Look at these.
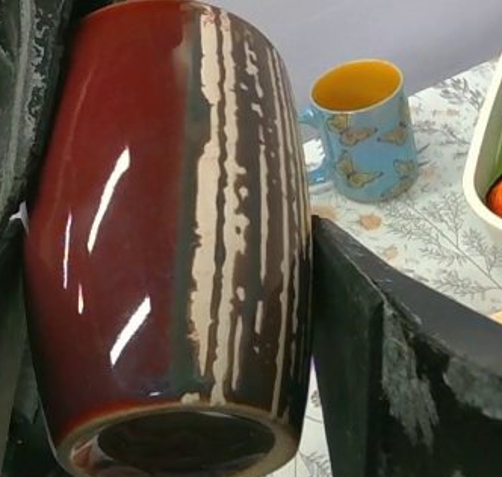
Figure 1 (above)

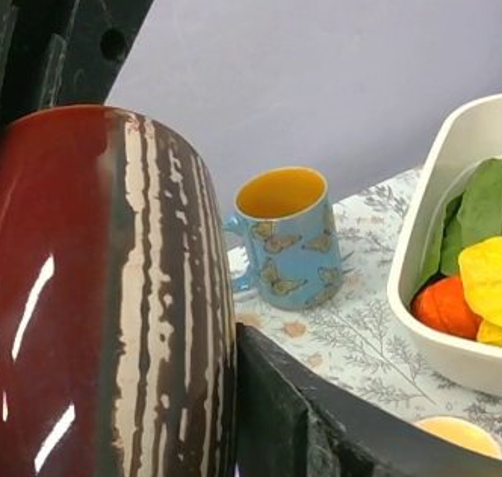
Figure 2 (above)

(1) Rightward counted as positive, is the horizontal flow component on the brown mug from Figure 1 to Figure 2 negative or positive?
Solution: negative
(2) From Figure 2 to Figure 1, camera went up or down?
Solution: down
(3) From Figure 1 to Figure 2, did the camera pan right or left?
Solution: right
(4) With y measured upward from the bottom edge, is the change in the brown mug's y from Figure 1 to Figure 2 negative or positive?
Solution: negative
